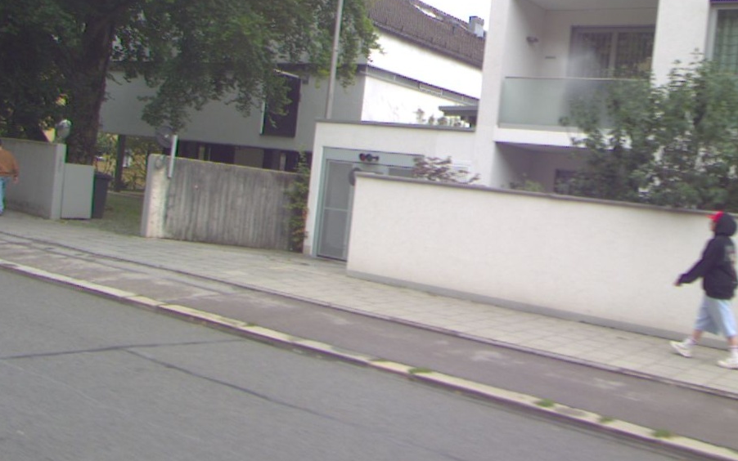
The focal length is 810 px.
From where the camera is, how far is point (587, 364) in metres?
8.03

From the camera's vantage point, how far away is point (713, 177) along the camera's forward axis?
10672mm

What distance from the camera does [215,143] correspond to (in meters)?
35.0

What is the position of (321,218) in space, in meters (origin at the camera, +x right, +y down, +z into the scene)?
(-1.01, -0.26, 18.67)

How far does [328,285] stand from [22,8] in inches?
506

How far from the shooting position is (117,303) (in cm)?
986

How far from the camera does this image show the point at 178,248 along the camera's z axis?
49.9ft

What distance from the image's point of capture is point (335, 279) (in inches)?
505

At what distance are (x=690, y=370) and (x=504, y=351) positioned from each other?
195 centimetres

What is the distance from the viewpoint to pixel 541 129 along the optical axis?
15.0 metres

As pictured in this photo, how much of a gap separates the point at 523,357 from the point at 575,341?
3.69ft

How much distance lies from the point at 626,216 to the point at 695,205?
989 mm

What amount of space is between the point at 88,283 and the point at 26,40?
11.9 meters

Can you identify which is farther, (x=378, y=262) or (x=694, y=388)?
(x=378, y=262)

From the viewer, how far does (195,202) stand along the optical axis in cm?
1736

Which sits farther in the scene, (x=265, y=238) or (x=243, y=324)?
(x=265, y=238)

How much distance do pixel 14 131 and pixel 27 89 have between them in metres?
1.06

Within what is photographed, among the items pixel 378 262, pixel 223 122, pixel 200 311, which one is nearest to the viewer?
pixel 200 311

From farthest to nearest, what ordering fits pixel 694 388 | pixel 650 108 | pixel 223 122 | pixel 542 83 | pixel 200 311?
pixel 223 122
pixel 542 83
pixel 650 108
pixel 200 311
pixel 694 388

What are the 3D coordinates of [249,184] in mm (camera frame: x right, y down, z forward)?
(-2516, -973, 18311)

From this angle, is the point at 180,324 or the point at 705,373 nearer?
the point at 705,373

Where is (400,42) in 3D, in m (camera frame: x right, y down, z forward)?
(1.16, -6.39, 28.70)

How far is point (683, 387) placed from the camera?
7380 mm
